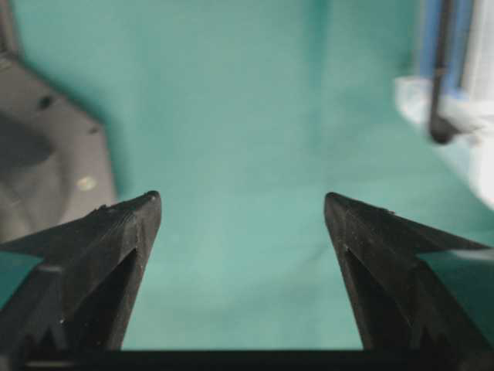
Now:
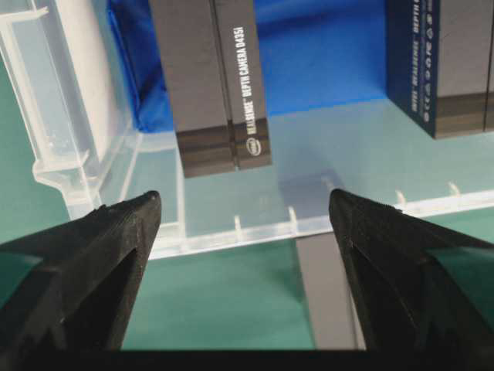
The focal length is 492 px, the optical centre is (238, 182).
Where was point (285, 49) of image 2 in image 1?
out of view
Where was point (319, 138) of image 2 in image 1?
out of view
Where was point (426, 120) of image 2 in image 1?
out of view
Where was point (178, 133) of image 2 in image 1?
out of view
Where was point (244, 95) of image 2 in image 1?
out of view
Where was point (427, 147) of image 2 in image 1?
out of view
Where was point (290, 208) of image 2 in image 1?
out of view
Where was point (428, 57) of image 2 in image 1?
out of view
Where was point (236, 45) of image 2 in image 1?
out of view
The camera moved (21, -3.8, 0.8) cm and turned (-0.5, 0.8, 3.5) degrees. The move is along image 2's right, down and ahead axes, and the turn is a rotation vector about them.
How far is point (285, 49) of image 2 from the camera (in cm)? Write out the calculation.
Same point in image 1: out of view, so can't triangulate
Depth by eye ≈ 36.3 cm
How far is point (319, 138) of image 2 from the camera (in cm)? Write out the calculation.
Same point in image 1: out of view, so can't triangulate
Depth by eye ≈ 35.2 cm
